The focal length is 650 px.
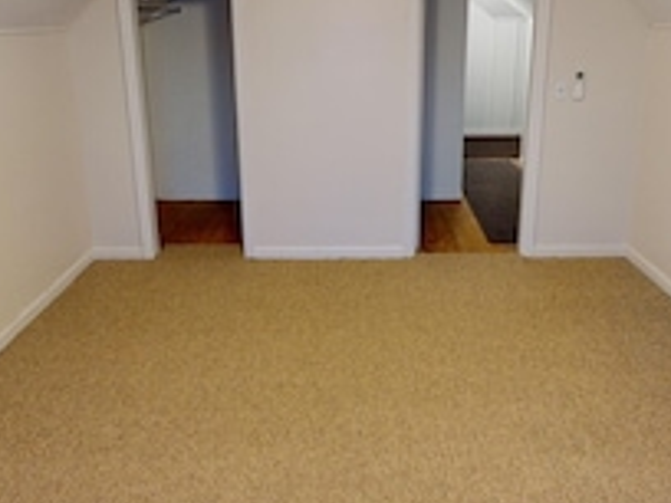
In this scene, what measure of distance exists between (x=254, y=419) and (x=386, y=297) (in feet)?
3.72

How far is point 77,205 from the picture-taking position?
376cm

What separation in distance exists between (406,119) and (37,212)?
1991 millimetres

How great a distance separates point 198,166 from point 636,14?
10.6 ft

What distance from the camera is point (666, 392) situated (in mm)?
2623

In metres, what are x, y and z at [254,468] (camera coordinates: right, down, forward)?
(-0.25, 0.66, 2.31)

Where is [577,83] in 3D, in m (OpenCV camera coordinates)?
(1.36, -0.97, 3.47)

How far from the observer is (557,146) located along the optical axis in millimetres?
3621

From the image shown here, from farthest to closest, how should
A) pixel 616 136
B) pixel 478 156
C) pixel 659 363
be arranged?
1. pixel 478 156
2. pixel 616 136
3. pixel 659 363

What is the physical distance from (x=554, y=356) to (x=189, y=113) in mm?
3220

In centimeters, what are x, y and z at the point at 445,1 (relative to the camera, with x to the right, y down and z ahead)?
(79, -179, 429)

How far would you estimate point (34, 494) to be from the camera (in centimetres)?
222

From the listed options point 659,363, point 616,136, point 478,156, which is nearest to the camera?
point 659,363

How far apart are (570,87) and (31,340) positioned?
9.89ft

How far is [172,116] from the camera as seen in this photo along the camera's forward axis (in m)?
4.87

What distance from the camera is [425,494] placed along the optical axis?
7.15 feet

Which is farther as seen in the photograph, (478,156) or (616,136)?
(478,156)

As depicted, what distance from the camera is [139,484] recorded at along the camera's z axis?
88.7 inches

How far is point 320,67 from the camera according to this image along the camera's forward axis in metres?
3.54

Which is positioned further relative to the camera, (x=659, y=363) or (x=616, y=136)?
(x=616, y=136)

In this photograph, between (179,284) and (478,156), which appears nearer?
(179,284)

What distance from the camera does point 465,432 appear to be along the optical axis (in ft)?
8.03

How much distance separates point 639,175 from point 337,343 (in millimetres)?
1990
